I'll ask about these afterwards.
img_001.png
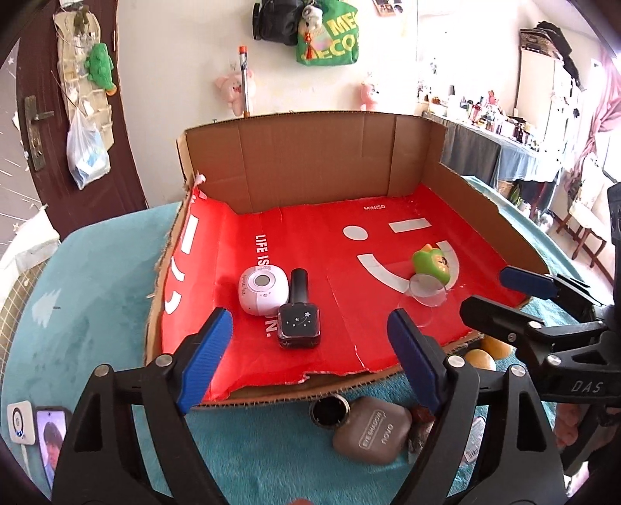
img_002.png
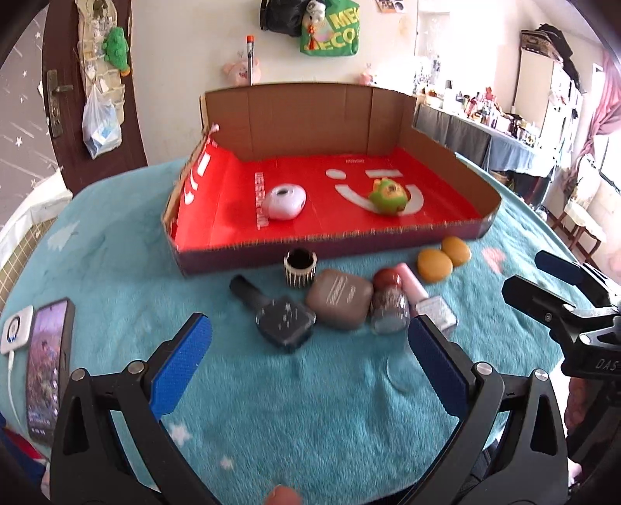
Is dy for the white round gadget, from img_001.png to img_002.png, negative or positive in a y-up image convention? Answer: Positive.
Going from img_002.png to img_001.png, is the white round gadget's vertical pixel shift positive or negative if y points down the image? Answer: Positive.
